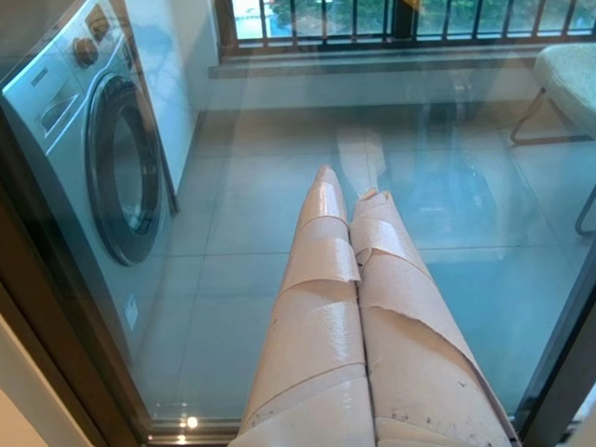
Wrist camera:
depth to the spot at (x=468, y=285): 82.9 centimetres.
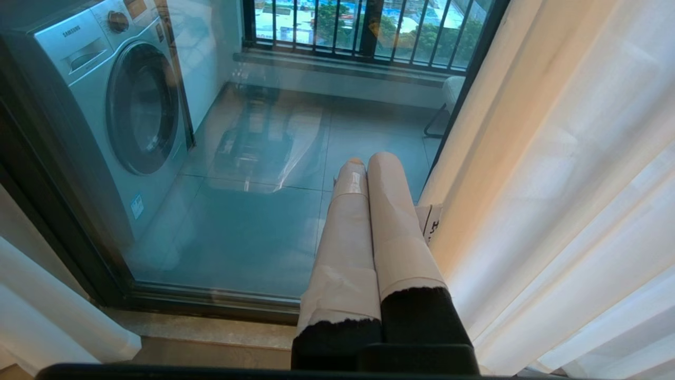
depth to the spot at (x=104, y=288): 110.4 centimetres.
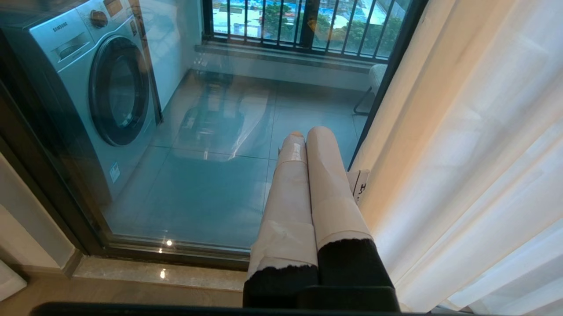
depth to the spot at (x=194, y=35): 58.3 centimetres.
